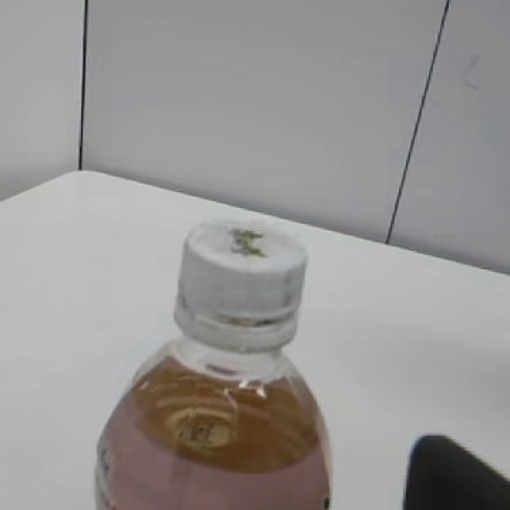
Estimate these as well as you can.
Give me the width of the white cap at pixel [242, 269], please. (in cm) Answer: 2.8 cm
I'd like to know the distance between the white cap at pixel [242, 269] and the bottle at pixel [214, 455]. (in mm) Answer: 42 mm
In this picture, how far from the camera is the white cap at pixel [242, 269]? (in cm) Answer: 15.1 cm
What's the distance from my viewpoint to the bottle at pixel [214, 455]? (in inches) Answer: 6.2 in
